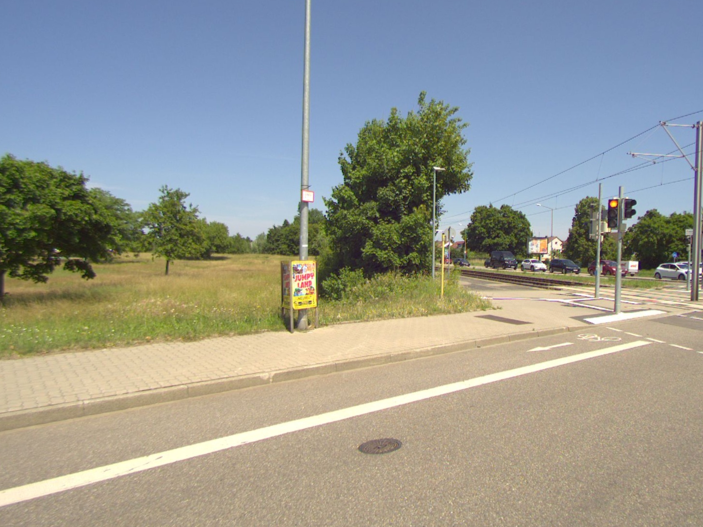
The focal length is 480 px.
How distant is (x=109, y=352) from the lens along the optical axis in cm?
689

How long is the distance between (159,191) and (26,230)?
25.6m

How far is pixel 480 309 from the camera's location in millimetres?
12235

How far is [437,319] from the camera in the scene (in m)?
10.4

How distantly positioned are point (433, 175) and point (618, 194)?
10611 millimetres

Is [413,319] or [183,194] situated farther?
[183,194]

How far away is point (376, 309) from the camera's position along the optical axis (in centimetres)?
1113

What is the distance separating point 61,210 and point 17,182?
1849mm

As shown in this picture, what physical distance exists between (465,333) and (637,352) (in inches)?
112

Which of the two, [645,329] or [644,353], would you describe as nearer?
[644,353]

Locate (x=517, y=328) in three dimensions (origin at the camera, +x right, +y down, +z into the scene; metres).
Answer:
(3.36, 1.26, 9.59)

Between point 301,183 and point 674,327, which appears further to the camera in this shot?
point 674,327

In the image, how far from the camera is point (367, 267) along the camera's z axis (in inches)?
972

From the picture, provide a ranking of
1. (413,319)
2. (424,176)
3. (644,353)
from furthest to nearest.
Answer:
(424,176) > (413,319) > (644,353)

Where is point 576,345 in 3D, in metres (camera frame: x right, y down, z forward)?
(3.95, 1.39, 8.28)

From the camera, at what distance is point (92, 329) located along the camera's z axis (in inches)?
313

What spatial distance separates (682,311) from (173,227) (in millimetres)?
39555

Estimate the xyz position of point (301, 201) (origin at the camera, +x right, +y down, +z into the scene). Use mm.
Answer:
(-919, -1102, 9006)

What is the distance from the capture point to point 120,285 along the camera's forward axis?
30593 millimetres

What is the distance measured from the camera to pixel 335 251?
30492 mm

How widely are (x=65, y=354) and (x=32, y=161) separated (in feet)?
67.4

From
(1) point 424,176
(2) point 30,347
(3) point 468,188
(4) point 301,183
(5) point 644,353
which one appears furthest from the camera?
(3) point 468,188

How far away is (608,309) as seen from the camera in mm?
13616
